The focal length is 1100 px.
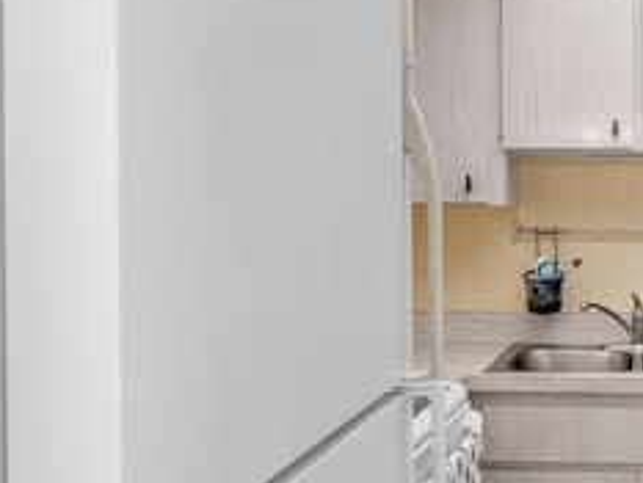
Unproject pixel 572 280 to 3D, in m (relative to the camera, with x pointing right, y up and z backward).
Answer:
(0.86, -0.13, -3.72)

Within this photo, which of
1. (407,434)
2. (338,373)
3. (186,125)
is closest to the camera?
(186,125)

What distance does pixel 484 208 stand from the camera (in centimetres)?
378

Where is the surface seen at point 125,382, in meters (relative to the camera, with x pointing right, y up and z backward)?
(-0.10, -0.08, -0.64)

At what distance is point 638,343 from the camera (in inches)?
142

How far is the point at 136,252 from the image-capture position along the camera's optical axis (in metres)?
0.66

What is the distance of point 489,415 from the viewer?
3132mm

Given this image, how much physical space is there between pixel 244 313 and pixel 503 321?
3025mm

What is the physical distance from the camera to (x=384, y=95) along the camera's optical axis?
52.6 inches

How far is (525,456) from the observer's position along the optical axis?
3109 mm

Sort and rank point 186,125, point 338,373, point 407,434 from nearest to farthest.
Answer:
point 186,125 → point 338,373 → point 407,434

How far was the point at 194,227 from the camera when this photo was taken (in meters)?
0.73

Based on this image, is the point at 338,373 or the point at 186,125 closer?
the point at 186,125

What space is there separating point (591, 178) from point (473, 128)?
52cm

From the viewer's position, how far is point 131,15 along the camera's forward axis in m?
0.65

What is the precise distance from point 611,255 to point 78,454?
3.26 m

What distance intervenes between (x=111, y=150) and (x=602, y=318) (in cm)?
323

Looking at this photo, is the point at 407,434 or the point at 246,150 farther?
the point at 407,434

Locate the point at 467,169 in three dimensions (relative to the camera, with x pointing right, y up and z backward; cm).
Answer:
(47, 23, -350)

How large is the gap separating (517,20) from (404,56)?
82.9 inches

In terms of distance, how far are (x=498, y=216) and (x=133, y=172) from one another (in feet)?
10.5

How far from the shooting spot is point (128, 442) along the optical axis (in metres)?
0.64
